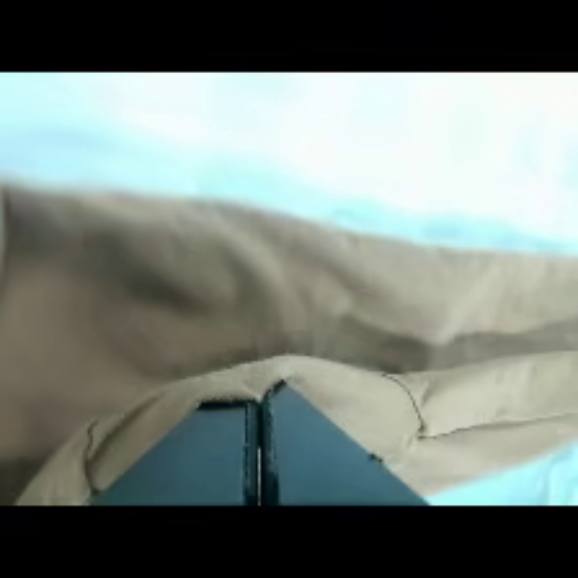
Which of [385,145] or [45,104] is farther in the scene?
[385,145]

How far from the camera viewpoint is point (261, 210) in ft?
0.839

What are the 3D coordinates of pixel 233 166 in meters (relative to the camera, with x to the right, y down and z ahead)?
(-0.014, -0.052, 0.241)

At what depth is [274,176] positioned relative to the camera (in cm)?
25.6

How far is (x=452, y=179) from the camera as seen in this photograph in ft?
1.116

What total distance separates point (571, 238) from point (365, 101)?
0.849 feet

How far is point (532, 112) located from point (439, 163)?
93mm

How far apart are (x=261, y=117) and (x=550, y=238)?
281 mm

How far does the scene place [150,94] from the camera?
211 mm

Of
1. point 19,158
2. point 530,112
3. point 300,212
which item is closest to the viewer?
point 19,158

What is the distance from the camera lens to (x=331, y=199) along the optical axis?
28.2cm

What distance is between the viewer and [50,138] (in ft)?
0.630

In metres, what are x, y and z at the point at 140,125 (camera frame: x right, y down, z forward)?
(-0.044, -0.059, 0.211)

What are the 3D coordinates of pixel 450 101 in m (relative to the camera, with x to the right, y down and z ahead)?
(0.094, -0.102, 0.320)

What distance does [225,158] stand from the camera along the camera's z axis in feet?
0.780

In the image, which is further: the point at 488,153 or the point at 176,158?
the point at 488,153

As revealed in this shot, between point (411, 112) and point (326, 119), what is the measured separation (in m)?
0.059

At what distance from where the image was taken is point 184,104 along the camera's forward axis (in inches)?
8.66

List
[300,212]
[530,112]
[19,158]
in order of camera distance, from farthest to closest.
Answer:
1. [530,112]
2. [300,212]
3. [19,158]

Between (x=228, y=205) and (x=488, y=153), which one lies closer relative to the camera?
(x=228, y=205)

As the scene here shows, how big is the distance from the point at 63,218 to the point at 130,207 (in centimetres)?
2.4

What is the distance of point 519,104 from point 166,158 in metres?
0.242

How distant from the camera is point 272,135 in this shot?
250 millimetres
